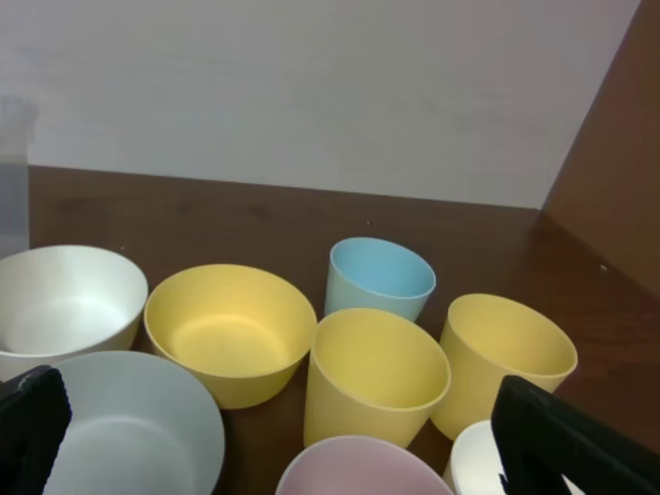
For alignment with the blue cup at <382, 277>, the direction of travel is right.
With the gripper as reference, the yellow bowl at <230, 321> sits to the left.
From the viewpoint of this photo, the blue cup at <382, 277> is 35.3 centimeters away.
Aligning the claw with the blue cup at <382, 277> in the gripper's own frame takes 8.5 centimeters right and 9.8 centimeters down.
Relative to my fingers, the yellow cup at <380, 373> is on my right.
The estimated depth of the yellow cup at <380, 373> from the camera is 28.2 centimeters.
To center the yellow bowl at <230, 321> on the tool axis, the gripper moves 3.7 centimeters left and 13.7 centimeters down.
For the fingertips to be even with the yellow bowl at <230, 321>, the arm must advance 23.5 centimeters.
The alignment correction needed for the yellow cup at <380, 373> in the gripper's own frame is 6.6 centimeters right and 12.0 centimeters down.
